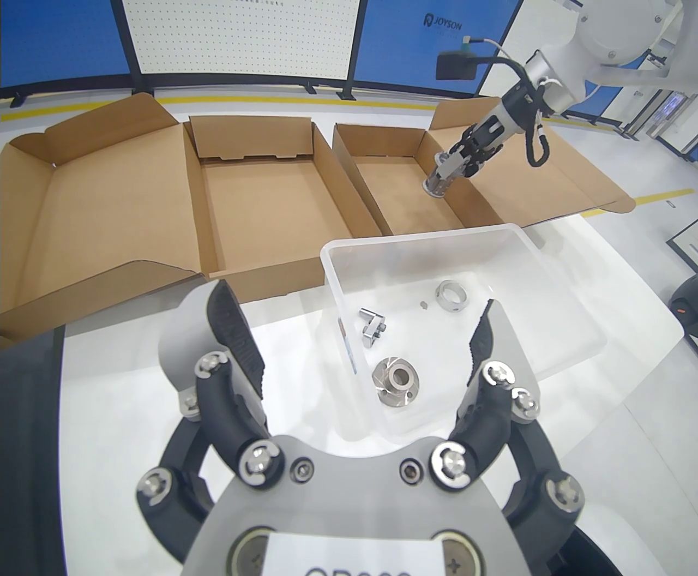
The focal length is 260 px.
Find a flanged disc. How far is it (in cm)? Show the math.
Location: (395, 382)
Edges: (388, 358), (404, 405)
Apparent size = sqrt((404 - 388)^2 + (405 - 358)^2) = 50 px
True size: about 5.6 cm
Distance = focal length * true size / apparent size = 260 * 5.6 / 50 = 29.1 cm
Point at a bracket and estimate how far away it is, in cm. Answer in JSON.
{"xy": [370, 327], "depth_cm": 33.3}
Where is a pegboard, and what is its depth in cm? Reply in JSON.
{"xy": [239, 34], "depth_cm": 144.3}
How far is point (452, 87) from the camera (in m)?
2.07
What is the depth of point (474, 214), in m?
0.47
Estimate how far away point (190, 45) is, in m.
1.41
